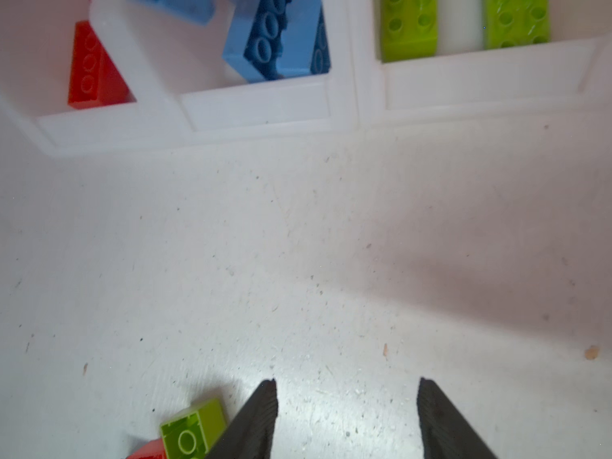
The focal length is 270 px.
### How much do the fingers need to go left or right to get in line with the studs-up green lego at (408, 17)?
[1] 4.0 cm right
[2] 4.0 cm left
1

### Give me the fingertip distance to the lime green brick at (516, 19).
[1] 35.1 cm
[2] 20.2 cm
2

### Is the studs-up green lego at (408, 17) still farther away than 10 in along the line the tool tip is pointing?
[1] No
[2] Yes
1

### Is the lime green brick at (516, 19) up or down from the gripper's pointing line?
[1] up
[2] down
1

